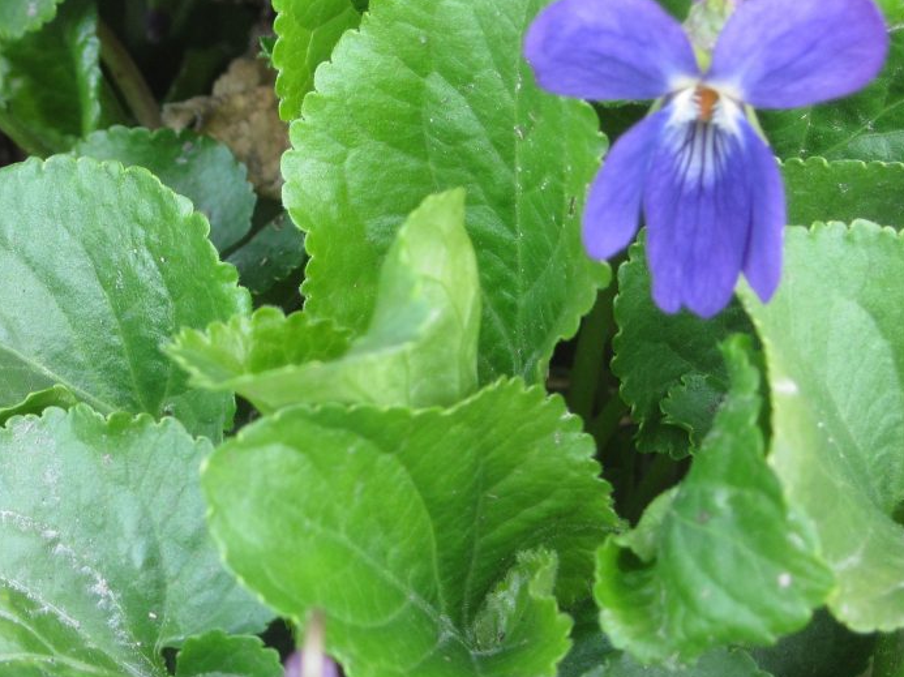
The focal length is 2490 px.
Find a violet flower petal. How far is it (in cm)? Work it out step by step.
Pixel: (698, 215)
Opposite edges: (693, 309), (702, 123)
Size in pixels = √((702 - 693)² + (309 - 123)²) = 186 px
Physical size ≈ 1.1 cm
Depth = focal length × physical size / size in pixels = 2490 × 1.1 / 186 = 14.7 cm
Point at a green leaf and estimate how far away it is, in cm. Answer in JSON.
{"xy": [13, 586], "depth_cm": 15.7}
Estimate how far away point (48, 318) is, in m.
0.175
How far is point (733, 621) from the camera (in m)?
0.137
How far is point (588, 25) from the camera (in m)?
0.138
